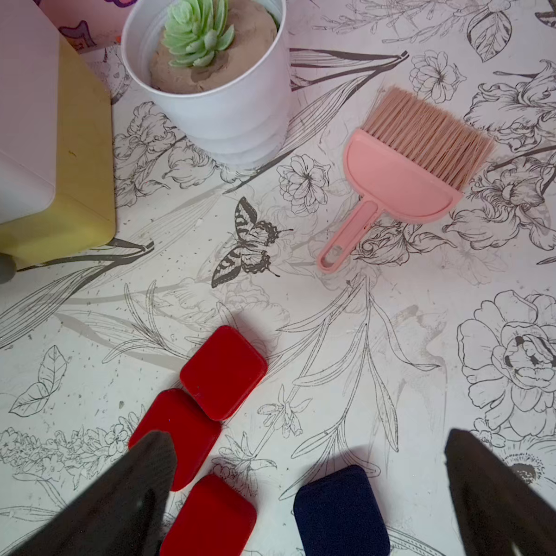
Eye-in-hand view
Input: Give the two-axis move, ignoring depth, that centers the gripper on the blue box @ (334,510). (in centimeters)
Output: 1.8 cm right / 15.4 cm down
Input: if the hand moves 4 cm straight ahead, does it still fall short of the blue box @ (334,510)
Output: yes
